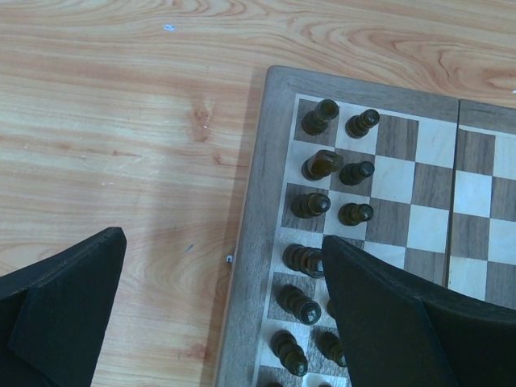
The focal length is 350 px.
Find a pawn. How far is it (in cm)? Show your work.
Location: (359, 124)
Edge pixels: (346, 132), (379, 115)
Span in the image = sqrt((379 - 346)^2 + (132 - 115)^2) = 37 px
Physical span ≈ 2.5 cm
Distance = focal length * physical span / span in the image = 350 * 2.5 / 37 = 23.6 cm
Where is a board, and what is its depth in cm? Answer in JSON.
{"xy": [423, 234], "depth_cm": 24.0}
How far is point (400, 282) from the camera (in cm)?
9.0
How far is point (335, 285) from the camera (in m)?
0.129
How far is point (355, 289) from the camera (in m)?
0.109
